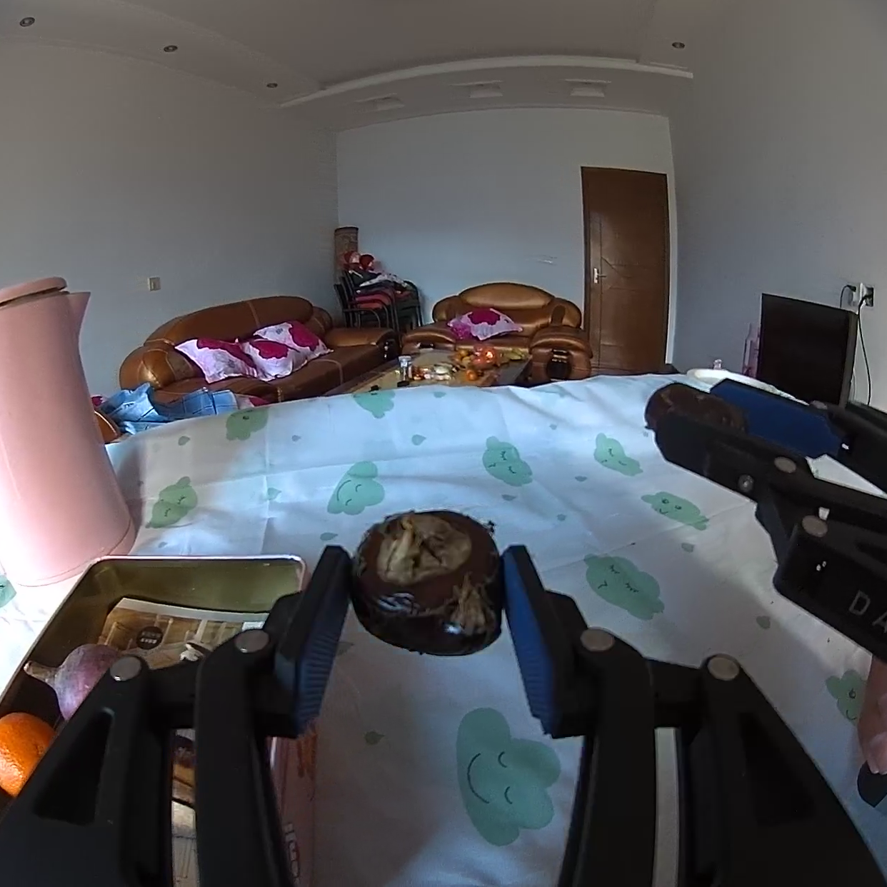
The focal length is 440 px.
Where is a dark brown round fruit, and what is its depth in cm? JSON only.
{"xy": [427, 572], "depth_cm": 10.6}
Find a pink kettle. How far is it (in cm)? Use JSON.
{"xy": [73, 488], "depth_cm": 24.6}
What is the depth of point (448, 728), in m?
0.170
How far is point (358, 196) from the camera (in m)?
4.170
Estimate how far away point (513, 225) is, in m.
3.866
